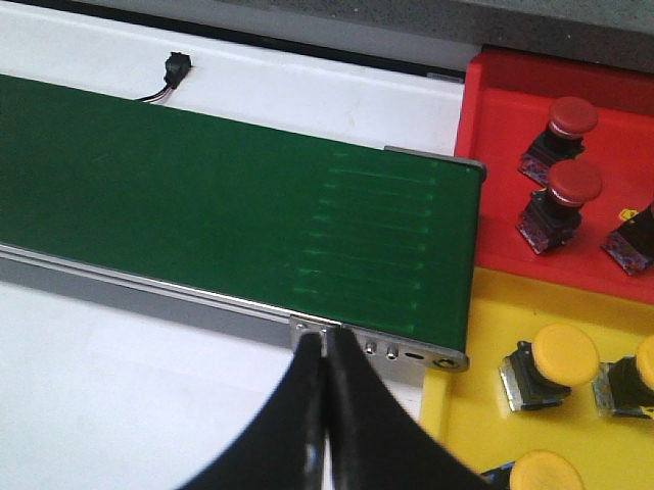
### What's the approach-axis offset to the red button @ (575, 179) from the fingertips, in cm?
In the gripper's forward direction, the gap from the tips to the red button @ (575, 179) measures 25.6 cm.

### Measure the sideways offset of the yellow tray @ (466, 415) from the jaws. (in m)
To line the gripper up with the yellow tray @ (466, 415), it needs to move 0.094 m to the right.

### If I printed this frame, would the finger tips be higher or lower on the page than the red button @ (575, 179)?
The finger tips are lower in the frame.

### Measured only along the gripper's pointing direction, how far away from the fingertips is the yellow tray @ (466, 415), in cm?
Moving straight along its axis, the tool tip reaches the level of the yellow tray @ (466, 415) after 18.5 cm.

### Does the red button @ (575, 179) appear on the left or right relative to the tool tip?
To center on the red button @ (575, 179), the arm must translate right.

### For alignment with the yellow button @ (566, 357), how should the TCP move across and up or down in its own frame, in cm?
The in-plane displacement from the gripper axis to the yellow button @ (566, 357) amounts to 13.6 cm to the right and 9.9 cm down.

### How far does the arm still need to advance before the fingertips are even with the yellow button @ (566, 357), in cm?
Counting only the direction the gripper points, the yellow button @ (566, 357) is ahead of the jaw tips by 15.2 cm.

